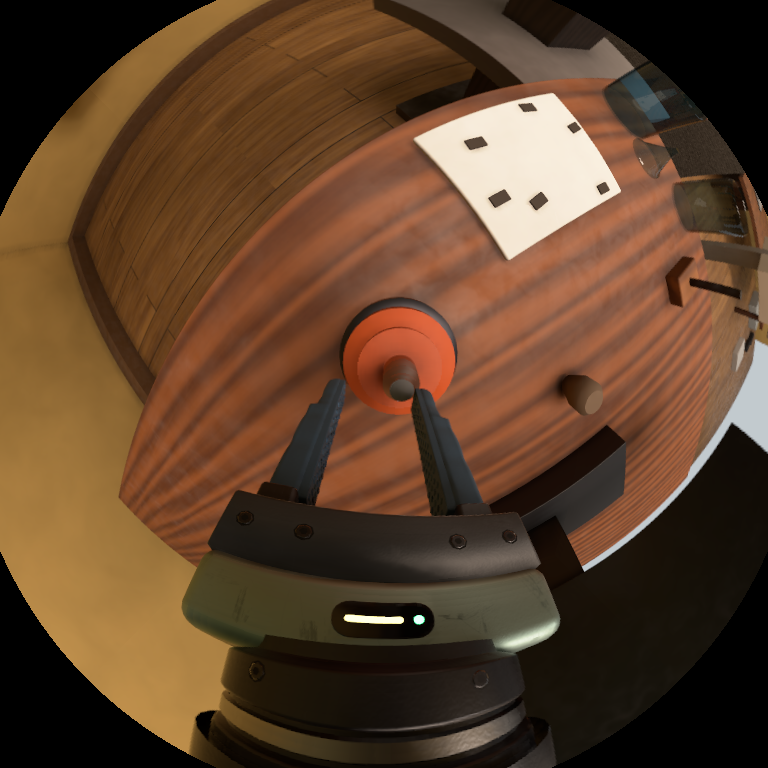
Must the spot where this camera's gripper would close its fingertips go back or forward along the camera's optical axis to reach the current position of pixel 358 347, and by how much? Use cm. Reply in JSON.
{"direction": "forward", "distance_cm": 3.4}

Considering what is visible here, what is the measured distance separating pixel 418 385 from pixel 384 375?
0.024 meters

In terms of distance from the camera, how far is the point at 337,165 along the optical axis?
171 millimetres

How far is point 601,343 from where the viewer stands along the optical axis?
0.228 m

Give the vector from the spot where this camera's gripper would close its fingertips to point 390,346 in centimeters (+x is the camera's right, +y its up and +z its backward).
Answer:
(0.8, 3.6, -2.5)

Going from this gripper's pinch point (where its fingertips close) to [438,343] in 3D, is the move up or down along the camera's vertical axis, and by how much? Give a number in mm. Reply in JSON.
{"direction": "up", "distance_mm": 40}

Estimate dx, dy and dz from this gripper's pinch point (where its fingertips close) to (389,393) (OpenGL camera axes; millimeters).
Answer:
(7, 1, -4)

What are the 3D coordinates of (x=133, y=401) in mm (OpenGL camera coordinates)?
(-1433, -100, -933)

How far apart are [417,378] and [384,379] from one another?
22 millimetres

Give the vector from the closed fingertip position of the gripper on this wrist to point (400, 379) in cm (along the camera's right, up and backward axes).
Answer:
(1.4, 1.0, 0.7)

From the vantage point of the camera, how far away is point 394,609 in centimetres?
3.4

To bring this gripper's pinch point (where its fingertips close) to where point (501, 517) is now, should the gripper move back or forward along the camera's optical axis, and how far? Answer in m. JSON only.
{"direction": "back", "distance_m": 0.109}

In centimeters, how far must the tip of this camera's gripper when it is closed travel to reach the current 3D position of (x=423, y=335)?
5.9

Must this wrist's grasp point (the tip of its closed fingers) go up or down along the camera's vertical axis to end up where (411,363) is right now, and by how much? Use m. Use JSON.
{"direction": "up", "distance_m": 0.022}

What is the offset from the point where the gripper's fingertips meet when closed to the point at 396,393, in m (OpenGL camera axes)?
(0.012, 0.001, 0.003)

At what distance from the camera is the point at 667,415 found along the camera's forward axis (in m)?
0.268

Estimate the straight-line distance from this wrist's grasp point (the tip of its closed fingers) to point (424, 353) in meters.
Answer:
0.054

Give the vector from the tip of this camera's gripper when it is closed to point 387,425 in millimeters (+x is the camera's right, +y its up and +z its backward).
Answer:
(7, -38, -109)

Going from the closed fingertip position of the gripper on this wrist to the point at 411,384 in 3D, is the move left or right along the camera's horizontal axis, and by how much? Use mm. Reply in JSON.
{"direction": "right", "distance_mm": 21}

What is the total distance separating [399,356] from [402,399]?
0.128 feet
